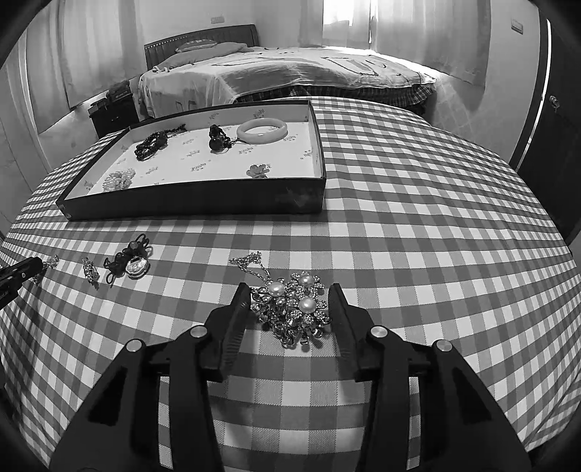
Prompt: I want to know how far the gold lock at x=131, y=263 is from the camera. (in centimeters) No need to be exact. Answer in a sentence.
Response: The gold lock at x=131, y=263 is at a depth of 14 centimetres.

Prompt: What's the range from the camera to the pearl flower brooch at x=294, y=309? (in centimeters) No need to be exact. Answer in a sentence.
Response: The pearl flower brooch at x=294, y=309 has a depth from the camera of 12 centimetres.

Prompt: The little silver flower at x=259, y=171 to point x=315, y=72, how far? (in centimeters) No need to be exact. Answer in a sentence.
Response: The segment joining the little silver flower at x=259, y=171 and point x=315, y=72 has a length of 61 centimetres.

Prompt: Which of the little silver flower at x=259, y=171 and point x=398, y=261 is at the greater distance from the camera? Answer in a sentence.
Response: Measured from the camera, the farther of the little silver flower at x=259, y=171 and point x=398, y=261 is the little silver flower at x=259, y=171.

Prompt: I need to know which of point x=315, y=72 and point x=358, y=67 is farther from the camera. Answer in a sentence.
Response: Out of point x=315, y=72 and point x=358, y=67, the one further from the camera is point x=358, y=67.

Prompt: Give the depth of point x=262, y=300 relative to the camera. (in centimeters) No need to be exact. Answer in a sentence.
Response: The distance from the camera to point x=262, y=300 comes out to 13 centimetres.

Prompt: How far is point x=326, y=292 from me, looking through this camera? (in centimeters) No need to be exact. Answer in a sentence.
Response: The distance between the lens and point x=326, y=292 is 13 centimetres.

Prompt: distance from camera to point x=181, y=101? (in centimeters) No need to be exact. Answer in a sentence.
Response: The z-distance from the camera to point x=181, y=101 is 68 centimetres.

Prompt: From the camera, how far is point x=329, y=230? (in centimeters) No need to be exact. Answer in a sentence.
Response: Point x=329, y=230 has a depth from the camera of 17 centimetres.

